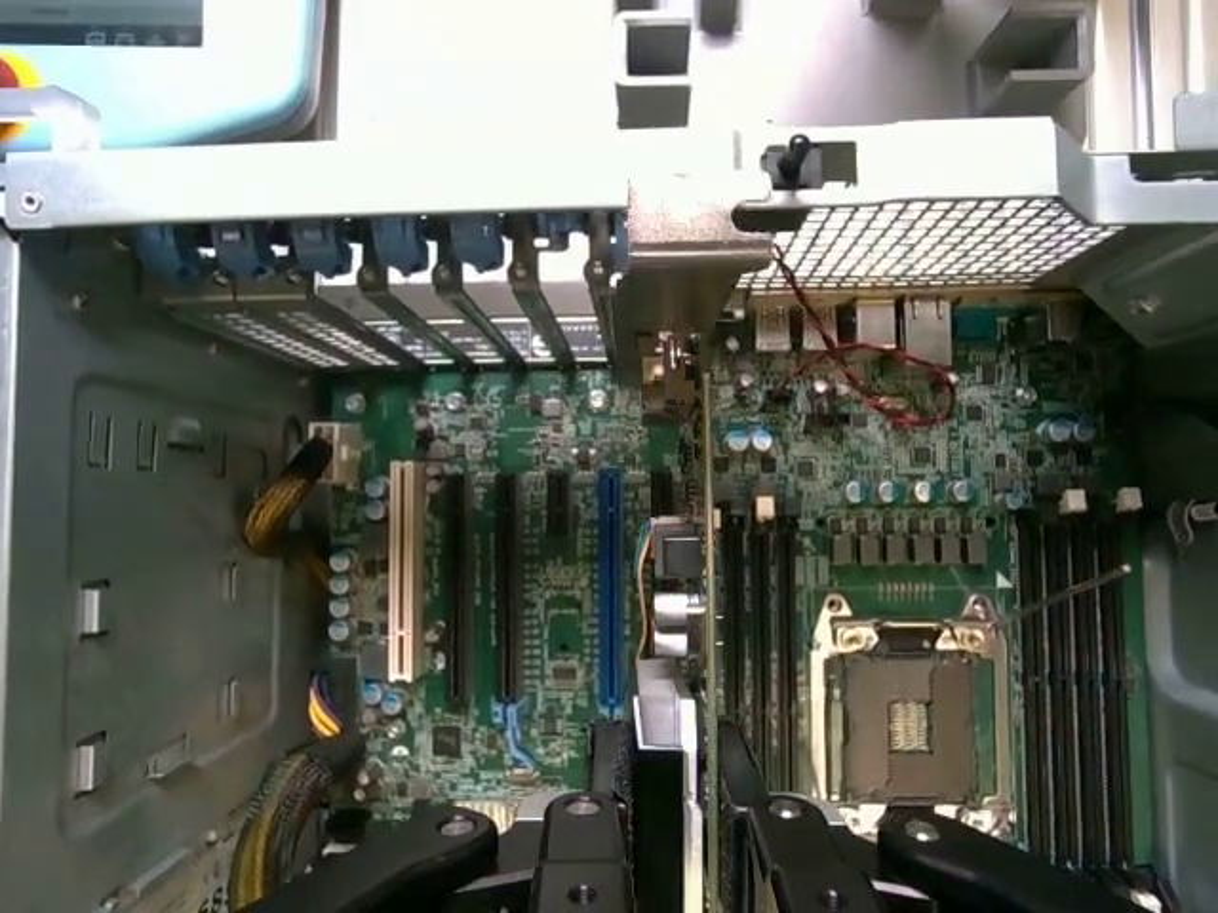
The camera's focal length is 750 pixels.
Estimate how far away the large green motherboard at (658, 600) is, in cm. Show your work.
Physical span ~ 31.6 cm
Opposite edges: (334, 614), (1138, 580)
Span in pixels = sqrt((1138 - 334)**2 + (614 - 580)**2) = 805 px
Distance = focal length * physical span / span in pixels = 750 * 31.6 / 805 = 29.4 cm
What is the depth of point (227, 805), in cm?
24.6
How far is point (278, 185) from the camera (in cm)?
15.9
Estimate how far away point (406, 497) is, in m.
0.29
